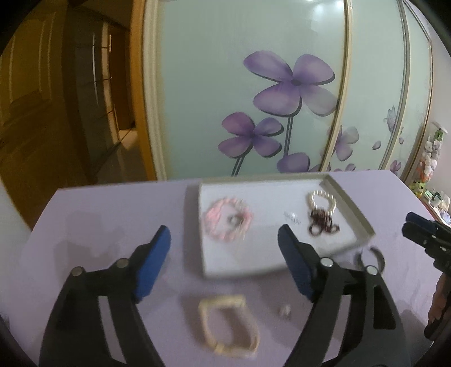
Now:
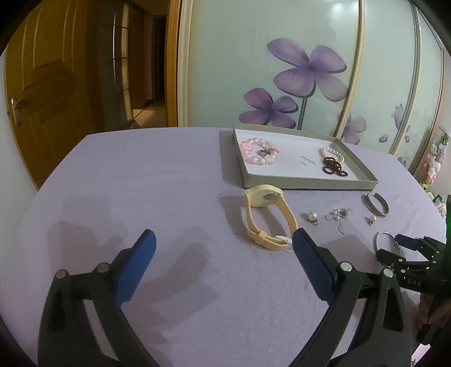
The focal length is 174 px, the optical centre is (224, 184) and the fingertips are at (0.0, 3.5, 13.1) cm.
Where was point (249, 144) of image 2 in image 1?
[217, 210]
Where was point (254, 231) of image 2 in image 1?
[210, 344]
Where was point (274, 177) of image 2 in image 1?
[241, 268]
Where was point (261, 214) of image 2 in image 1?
[223, 316]
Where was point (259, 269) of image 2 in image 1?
out of view
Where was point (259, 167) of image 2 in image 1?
[225, 247]
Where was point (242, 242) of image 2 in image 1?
[201, 350]
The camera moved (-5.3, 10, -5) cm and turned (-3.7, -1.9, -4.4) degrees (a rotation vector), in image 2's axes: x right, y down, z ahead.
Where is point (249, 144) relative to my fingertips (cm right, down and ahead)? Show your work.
Same point in image 1: (217, 210)
Lens distortion: small
Corrected for the turn = (217, 210) rotated by (3.7, 1.9, 4.4) degrees = (221, 198)
Parallax in y = 198 − 144 = 54 px
Pixels from centre = 198 − 184 = 14 px
Depth = (focal length × move down − pixels from centre × move ahead) ÷ parallax = (174 × 10 − 14 × (-5)) ÷ 54 = (1740 − (-70)) ÷ 54 = 1810 ÷ 54 = 33.5 cm
Right of the camera ≈ 4.9 cm
Down from the camera ≈ -8.0 cm
Offset = (right, down, depth) − fingertips = (4.9, -8.0, 33.5) − (0.0, 3.5, 13.1) = (4.9, -11.5, 20.4) cm
Between the fingers? no
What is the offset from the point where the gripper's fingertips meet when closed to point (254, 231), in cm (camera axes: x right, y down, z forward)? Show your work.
Same point in image 1: (210, 344)
Lens distortion: too large to triangulate
Depth by eye ≈ 17.6 cm
Right of the camera ≈ 3.1 cm
Down from the camera ≈ 4.9 cm
Offset = (right, down, depth) − fingertips = (3.1, 4.9, 17.6) − (0.0, 3.5, 13.1) = (3.1, 1.4, 4.5) cm
Between the fingers? no
